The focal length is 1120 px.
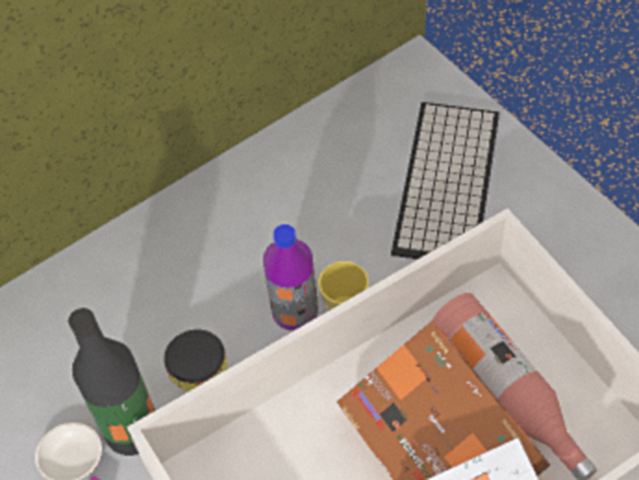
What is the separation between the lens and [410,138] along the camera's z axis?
5.937ft

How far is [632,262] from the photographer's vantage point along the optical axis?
165.4 cm

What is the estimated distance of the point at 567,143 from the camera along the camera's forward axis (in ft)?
8.918

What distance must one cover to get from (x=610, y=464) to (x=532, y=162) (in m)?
0.522

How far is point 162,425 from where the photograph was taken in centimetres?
143.8

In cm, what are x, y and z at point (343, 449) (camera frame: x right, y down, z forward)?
(3.3, 28.3, 150.8)

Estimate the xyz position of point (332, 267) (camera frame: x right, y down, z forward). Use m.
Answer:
(0.019, 0.040, 1.591)

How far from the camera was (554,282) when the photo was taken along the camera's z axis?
1.528 metres

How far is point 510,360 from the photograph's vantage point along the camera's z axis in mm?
1485

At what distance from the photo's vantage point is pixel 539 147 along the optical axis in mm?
1786

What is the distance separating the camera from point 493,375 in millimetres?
1483

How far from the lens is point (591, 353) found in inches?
60.26

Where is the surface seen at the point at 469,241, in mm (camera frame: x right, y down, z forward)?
(211, 3, 1556)
